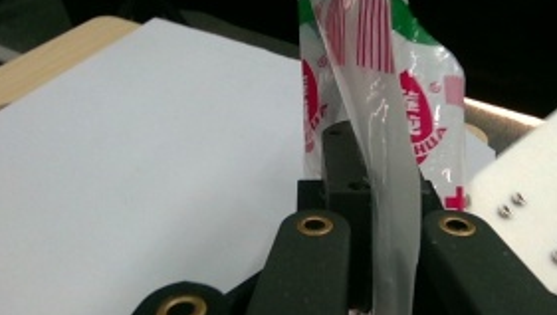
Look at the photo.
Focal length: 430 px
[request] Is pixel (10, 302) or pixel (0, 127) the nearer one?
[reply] I'd say pixel (10, 302).
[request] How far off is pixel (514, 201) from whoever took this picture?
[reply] Around 14.6 centimeters.
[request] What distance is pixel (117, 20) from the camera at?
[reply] I'd estimate 67.5 centimeters.
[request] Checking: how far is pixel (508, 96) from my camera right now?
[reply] Around 132.7 centimeters.
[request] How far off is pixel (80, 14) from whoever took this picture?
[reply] Depth: 160.5 centimeters.
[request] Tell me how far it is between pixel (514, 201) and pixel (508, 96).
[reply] Around 137.4 centimeters, point to point.
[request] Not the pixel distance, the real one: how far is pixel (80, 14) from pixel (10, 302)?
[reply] About 151.5 centimeters.
